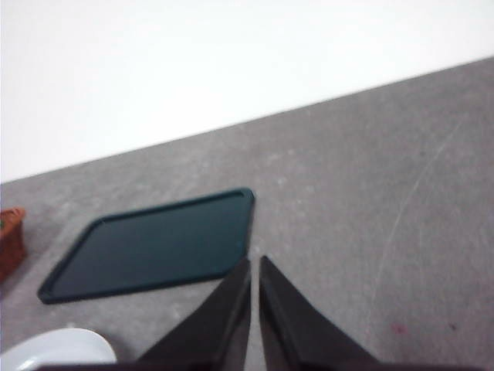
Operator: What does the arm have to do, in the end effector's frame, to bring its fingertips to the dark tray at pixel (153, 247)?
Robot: 0.127 m left, then 0.163 m down, then 0.281 m forward
